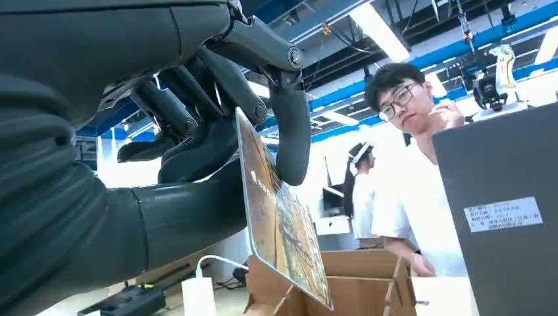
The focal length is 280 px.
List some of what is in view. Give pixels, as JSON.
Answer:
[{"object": "card", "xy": [279, 224]}]

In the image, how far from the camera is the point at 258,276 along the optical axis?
35.1 cm
